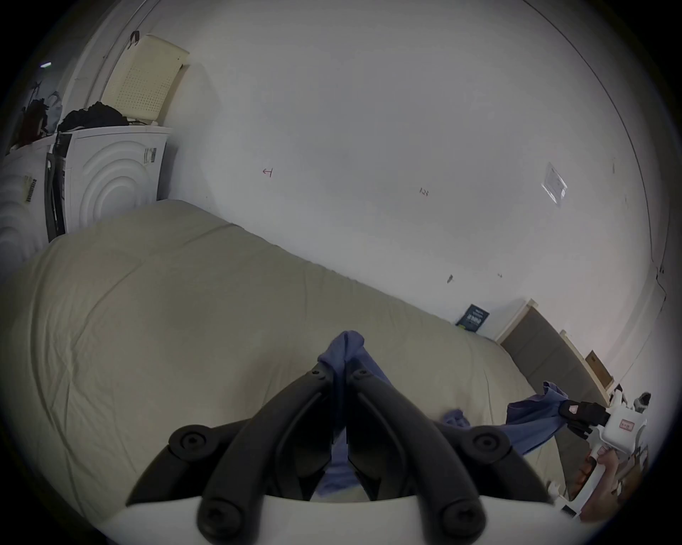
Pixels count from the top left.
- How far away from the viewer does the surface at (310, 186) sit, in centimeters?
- 80.0 centimeters
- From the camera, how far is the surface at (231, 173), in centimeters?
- 79.3 centimeters
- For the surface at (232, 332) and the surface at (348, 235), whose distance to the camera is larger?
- the surface at (348, 235)
